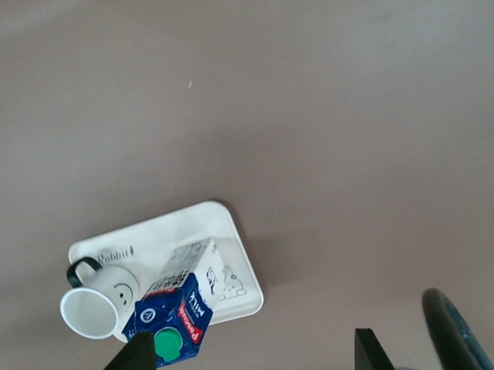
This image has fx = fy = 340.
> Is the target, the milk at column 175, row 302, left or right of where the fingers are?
left
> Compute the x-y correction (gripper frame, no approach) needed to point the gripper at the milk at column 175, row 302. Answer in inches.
left by 4.2, down by 2.9
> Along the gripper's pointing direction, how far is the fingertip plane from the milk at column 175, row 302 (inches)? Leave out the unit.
9.0
